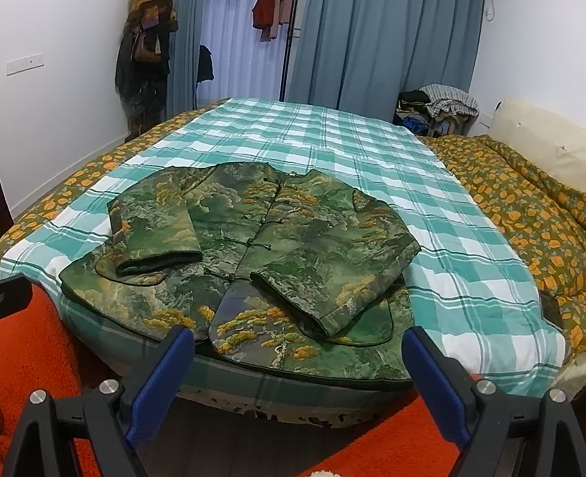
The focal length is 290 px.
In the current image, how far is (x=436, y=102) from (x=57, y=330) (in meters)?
2.90

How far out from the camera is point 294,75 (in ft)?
7.83

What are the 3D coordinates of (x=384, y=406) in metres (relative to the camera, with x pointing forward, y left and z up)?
(0.365, -0.140, -0.256)

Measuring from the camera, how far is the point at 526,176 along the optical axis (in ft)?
3.15

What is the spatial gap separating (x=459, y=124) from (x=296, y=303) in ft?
8.90

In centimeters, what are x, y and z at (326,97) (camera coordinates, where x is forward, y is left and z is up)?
(246.4, -31.2, 134.4)

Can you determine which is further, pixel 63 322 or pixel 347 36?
pixel 347 36

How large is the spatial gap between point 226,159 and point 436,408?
0.88m

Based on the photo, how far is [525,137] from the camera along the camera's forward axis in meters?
1.10

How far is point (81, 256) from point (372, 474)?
569 mm

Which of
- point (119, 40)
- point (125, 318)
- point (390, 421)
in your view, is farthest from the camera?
point (119, 40)

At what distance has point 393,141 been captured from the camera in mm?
1441

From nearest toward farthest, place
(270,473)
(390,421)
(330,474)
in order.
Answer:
(330,474), (390,421), (270,473)

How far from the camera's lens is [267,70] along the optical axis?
353.3 cm

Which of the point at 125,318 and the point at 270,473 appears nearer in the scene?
the point at 125,318

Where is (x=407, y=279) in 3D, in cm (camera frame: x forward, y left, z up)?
(47.6, -20.5, -7.2)

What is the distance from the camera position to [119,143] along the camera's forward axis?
237.6 cm

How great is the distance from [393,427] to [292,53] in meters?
2.99

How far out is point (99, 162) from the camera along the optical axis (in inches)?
28.96

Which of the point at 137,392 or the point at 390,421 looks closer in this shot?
the point at 137,392

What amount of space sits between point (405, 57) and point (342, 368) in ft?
9.28

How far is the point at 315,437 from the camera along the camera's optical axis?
2.074 ft

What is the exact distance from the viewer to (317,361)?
12.32 inches
